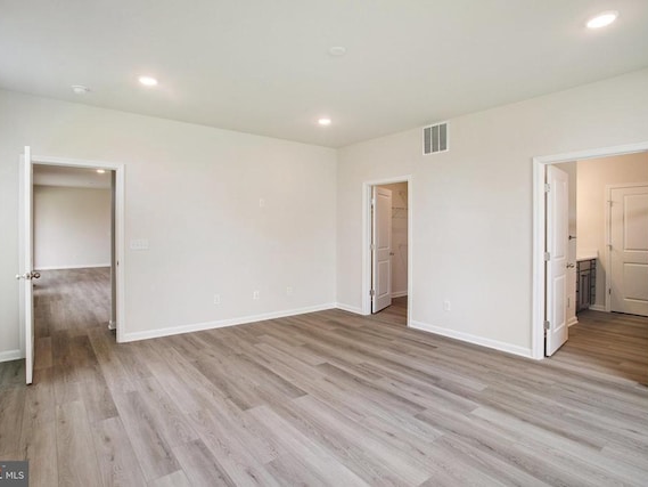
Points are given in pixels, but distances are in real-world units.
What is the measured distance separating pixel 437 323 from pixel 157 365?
3.41m

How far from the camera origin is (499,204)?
13.5 feet

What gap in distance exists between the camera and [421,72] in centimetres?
319

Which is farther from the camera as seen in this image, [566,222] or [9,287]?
[566,222]

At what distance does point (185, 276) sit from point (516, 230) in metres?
4.07

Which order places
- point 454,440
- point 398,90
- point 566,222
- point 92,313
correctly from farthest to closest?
point 92,313 → point 566,222 → point 398,90 → point 454,440

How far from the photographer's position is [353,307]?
19.6 feet

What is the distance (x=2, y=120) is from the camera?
3543 mm

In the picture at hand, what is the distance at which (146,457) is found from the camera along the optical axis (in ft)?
6.88

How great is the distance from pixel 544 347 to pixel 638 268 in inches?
127

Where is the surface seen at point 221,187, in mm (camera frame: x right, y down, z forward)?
(-1443, -784, 4950)

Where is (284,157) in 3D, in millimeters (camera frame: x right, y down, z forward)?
(-633, -1349, 5594)

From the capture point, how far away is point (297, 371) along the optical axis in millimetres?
3445

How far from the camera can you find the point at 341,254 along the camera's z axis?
20.4ft

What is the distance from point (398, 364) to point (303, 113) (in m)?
3.05

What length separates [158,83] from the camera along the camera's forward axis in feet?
11.1

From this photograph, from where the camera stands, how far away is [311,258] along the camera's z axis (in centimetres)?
596

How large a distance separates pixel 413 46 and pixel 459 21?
1.28 ft

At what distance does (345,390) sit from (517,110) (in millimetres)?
3422

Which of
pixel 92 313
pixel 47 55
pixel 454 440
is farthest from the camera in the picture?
pixel 92 313

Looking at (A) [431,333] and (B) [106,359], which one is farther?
(A) [431,333]

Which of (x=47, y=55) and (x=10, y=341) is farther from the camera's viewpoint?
(x=10, y=341)

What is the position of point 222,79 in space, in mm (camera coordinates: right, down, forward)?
(-950, -1534, 3295)
